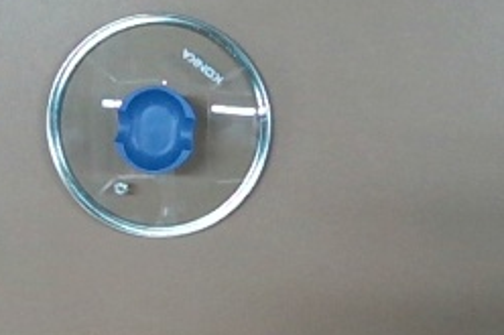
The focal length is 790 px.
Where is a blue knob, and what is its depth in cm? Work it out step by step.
Position in the image: (155, 116)
Edge pixels: (154, 86), (154, 171)
Size in pixels = 171 - 86 = 85 px
True size ≈ 6.0 cm
Distance from the camera = focal length * true size / size in pixels = 790 * 6.0 / 85 = 55.8 cm
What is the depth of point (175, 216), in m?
0.626
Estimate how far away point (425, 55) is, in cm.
60.2
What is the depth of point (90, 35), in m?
0.602
